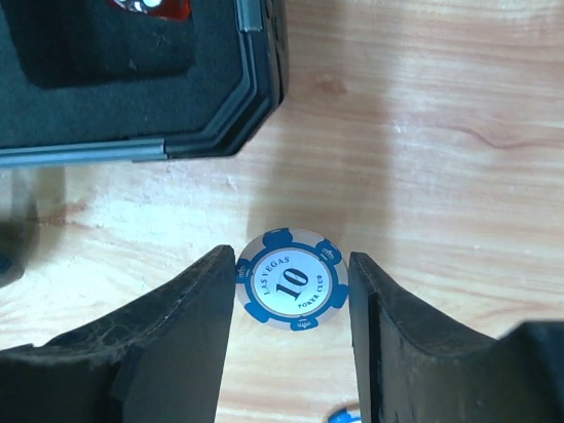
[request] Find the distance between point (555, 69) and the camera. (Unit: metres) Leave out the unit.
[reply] 0.136
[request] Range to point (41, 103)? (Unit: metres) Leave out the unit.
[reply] 0.104
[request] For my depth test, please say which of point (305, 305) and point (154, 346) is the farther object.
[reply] point (305, 305)
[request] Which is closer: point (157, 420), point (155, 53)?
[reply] point (157, 420)
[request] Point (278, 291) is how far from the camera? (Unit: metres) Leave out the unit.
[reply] 0.144
